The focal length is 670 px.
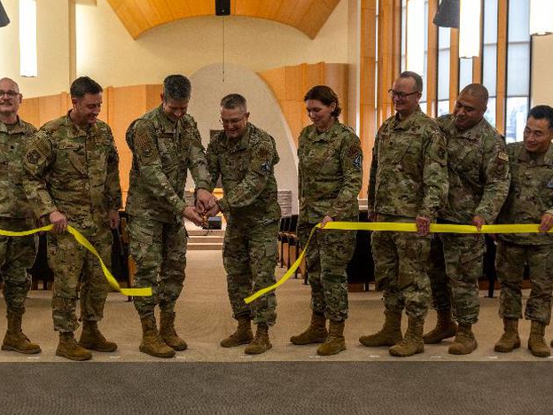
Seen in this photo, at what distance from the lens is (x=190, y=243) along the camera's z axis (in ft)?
39.1

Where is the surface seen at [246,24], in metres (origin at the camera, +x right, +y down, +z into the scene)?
(-0.70, -4.30, 15.74)

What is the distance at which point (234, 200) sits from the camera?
3.93m

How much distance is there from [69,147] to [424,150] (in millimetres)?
2051

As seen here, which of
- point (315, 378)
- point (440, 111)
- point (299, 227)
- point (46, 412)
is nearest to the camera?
point (46, 412)

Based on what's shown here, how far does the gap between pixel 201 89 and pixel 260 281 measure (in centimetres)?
1197

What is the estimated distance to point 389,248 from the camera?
413cm

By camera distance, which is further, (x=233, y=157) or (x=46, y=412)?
(x=233, y=157)

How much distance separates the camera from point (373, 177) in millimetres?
4355

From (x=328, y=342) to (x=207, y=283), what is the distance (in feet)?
11.1

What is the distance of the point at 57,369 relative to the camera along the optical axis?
3.70 m

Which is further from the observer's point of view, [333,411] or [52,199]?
[52,199]

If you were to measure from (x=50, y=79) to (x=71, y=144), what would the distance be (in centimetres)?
1243

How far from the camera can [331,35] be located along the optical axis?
589 inches

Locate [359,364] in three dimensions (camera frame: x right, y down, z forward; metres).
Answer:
(0.47, 0.89, 3.84)

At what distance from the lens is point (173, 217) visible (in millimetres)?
3991

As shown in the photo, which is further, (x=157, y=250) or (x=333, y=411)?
(x=157, y=250)

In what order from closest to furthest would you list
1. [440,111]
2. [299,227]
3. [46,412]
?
[46,412] < [299,227] < [440,111]

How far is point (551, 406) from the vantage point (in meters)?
3.17

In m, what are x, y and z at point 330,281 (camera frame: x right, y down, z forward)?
(0.32, 0.45, 4.09)

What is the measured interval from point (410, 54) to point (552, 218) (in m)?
5.31

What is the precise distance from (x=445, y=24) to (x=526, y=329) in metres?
5.60

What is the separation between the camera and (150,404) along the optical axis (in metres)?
3.12
